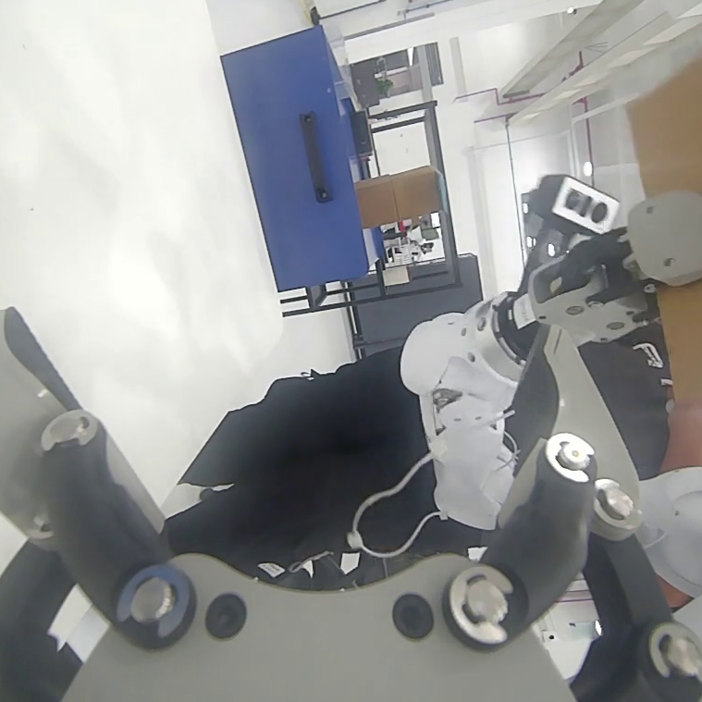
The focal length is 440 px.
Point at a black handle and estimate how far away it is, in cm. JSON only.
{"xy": [304, 117], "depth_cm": 68.6}
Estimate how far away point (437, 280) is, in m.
2.010
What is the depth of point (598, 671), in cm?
6.6
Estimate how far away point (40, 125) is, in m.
0.281
